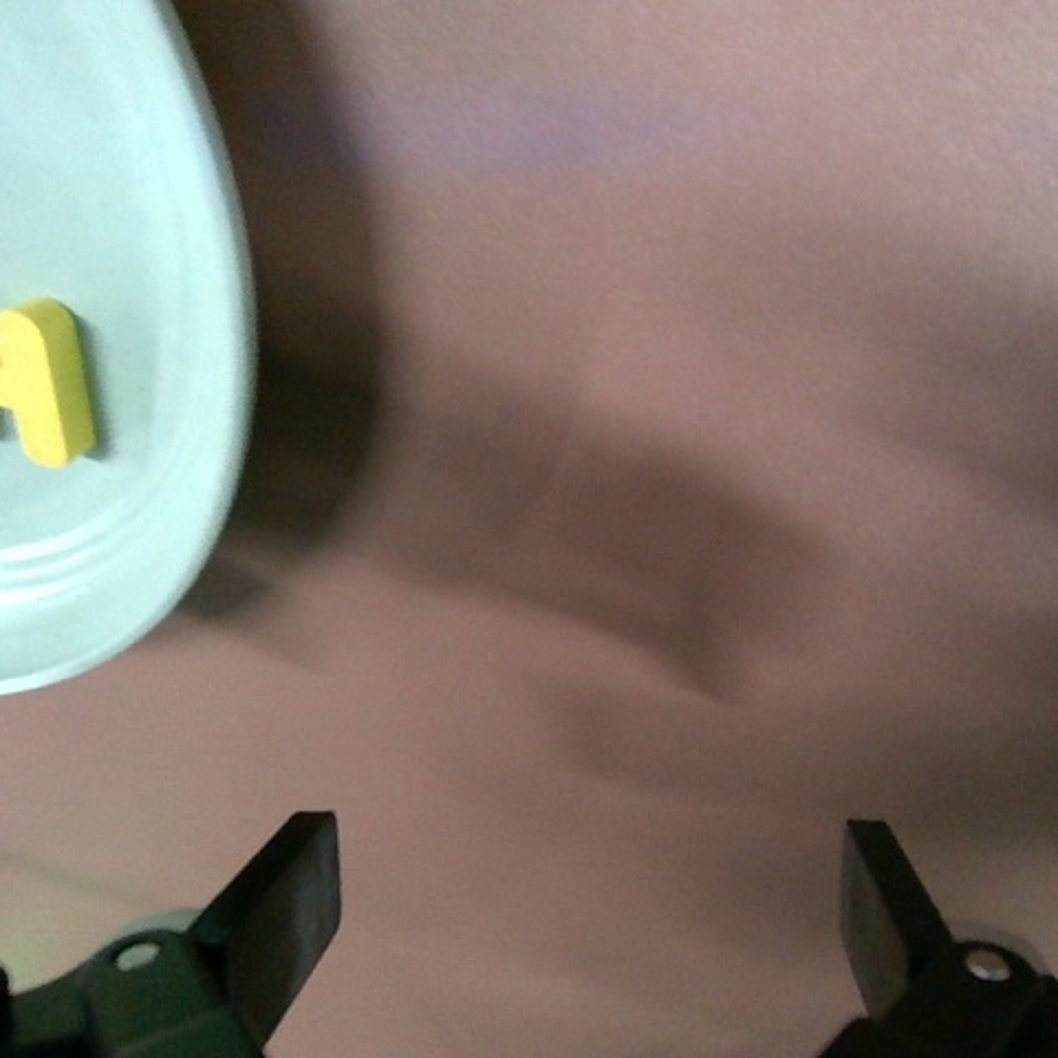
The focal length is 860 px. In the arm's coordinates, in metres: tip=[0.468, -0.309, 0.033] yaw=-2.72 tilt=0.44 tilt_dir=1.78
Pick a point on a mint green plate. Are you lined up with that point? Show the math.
Mint green plate: pixel (82, 181)
Spot straight below the gripper: (618, 720)
Offset right in the image ~ -0.086 m
Offset up in the image ~ 0.118 m
Image right, in the arm's axes = (cos(yaw), sin(yaw)) = (cos(-2.72), sin(-2.72)) = (-0.912, -0.409)
Image up, in the arm's axes = (-sin(yaw), cos(yaw)) = (0.409, -0.912)
Move = offset right * image right + offset up * image up = -0.086 * (-0.912, -0.409) + 0.118 * (0.409, -0.912) = (0.127, -0.072) m
New position = tip + move = (0.468, -0.309) + (0.127, -0.072) = (0.595, -0.381) m
Length of the move = sqrt(0.127**2 + (-0.072)**2) = 0.146 m
Lined up (within 0.02 m)? 0.146 >= 0.02, so no
